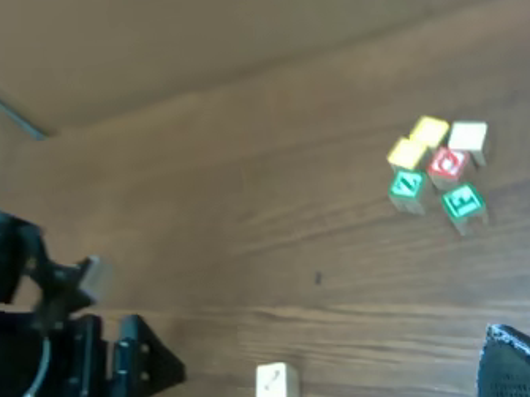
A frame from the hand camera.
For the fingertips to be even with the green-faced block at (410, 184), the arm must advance 362 millimetres.
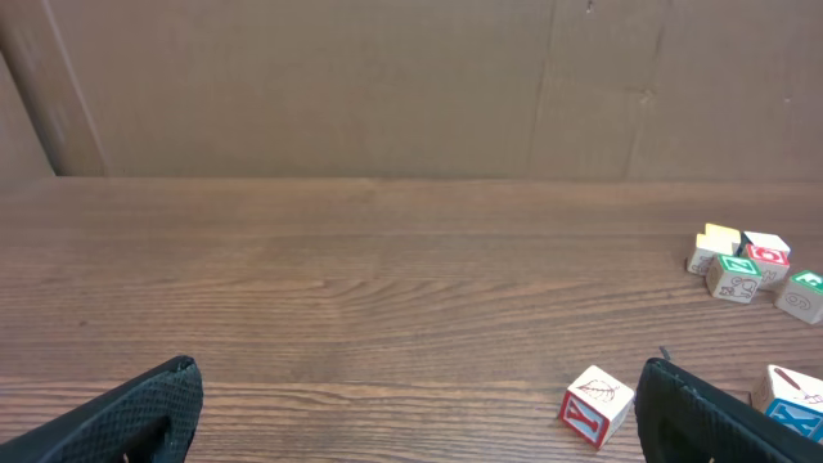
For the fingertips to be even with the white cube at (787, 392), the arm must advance 119 millimetres.
